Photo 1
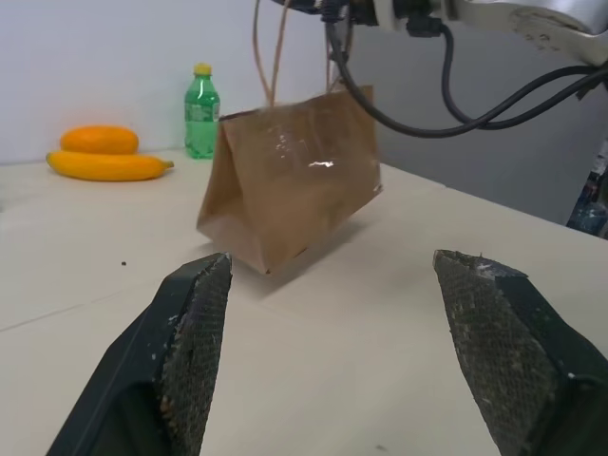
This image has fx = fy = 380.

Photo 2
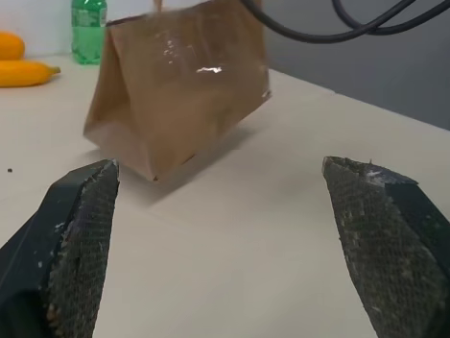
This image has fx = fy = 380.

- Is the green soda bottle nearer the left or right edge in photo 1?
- left
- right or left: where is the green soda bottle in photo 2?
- left
